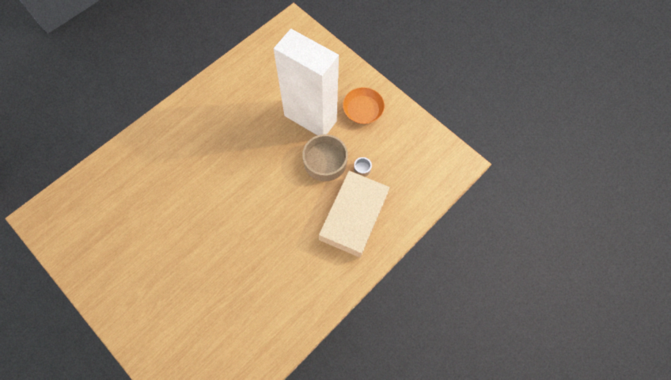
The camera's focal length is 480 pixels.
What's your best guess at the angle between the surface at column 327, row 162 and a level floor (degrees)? 0°
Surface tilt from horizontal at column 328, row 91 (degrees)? 90°
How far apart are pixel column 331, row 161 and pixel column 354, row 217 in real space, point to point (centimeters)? 14 centimeters
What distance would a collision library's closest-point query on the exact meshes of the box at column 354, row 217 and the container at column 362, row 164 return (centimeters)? 1 centimeter
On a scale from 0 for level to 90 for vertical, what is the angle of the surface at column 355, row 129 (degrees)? 0°
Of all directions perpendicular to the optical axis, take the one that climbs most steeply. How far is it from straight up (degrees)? 68°
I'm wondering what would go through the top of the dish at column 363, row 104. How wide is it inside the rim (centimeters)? 8 centimeters
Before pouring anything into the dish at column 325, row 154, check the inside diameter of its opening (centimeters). 8 centimeters
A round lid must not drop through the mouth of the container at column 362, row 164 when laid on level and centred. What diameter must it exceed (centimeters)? 3 centimeters
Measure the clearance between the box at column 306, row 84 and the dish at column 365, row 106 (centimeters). 2 centimeters
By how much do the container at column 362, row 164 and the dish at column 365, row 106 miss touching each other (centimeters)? 8 centimeters
